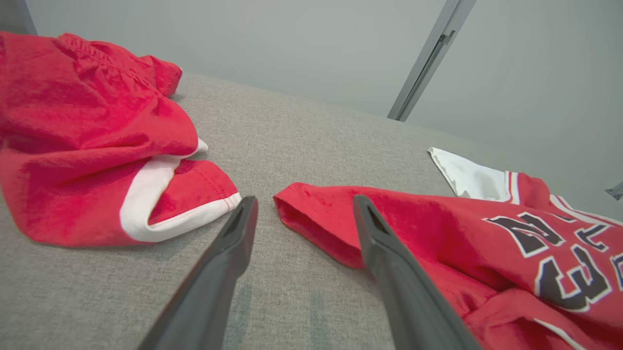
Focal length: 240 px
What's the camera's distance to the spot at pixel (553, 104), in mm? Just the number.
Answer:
686
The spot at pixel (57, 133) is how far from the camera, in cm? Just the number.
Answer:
14.1
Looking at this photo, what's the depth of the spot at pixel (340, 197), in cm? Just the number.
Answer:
19.2
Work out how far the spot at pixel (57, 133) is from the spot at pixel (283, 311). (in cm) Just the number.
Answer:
17.7
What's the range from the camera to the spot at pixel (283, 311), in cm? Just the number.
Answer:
14.4
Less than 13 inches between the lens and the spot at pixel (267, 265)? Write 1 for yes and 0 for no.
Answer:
1
